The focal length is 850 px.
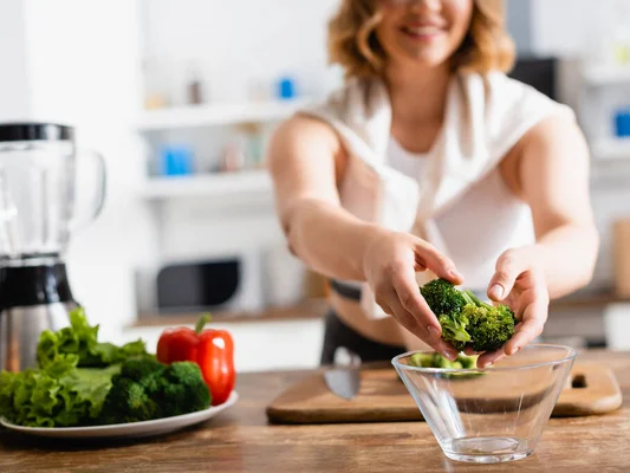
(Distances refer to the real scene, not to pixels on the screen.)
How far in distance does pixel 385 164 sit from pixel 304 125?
0.17 meters

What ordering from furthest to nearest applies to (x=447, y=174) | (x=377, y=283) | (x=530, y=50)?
(x=530, y=50)
(x=447, y=174)
(x=377, y=283)

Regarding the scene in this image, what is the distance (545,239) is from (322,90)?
2.74 m

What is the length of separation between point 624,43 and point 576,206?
7.83 feet

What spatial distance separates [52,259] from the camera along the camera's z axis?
52.1 inches

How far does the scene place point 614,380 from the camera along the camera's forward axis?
115 centimetres

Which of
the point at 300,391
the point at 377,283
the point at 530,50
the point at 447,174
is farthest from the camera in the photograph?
the point at 530,50

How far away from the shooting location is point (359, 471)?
864 millimetres

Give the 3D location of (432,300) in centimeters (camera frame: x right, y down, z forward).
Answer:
(12, 7, 90)

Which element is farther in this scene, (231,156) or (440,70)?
(231,156)

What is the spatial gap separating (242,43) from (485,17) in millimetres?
2508

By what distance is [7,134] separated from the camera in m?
1.32

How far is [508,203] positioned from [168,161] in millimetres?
2390

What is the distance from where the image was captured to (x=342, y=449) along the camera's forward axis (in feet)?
3.14

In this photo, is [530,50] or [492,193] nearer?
[492,193]

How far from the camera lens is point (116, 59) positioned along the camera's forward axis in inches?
139

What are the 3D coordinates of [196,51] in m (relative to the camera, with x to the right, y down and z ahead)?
(-0.55, -0.86, 3.96)

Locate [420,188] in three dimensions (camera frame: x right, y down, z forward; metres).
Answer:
(0.20, -0.09, 1.58)

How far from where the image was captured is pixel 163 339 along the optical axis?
1225 mm

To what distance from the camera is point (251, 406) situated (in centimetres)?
123

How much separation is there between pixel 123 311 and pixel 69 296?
2.15 metres

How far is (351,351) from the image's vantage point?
171 cm

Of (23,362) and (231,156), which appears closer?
(23,362)
